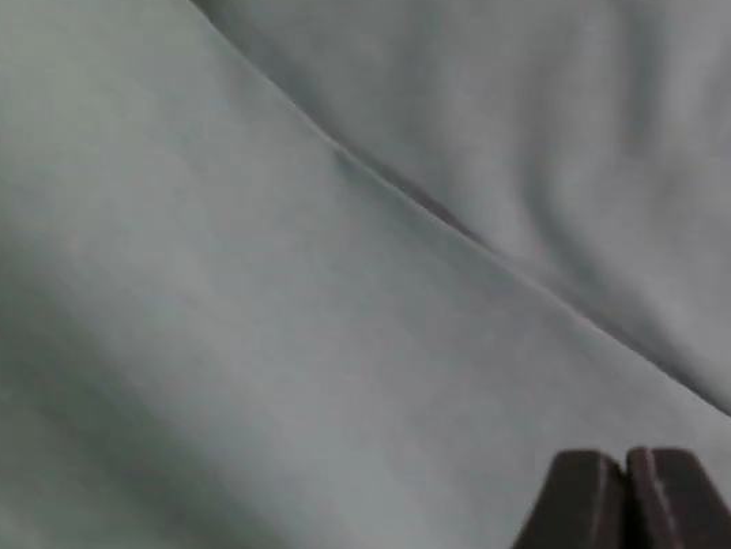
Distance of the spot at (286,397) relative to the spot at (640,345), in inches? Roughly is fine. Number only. 3
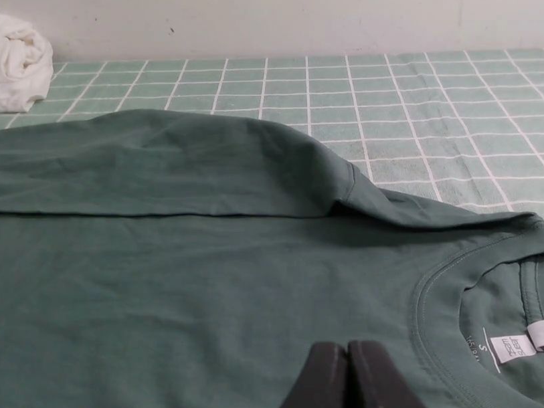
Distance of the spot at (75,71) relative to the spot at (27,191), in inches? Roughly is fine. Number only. 12
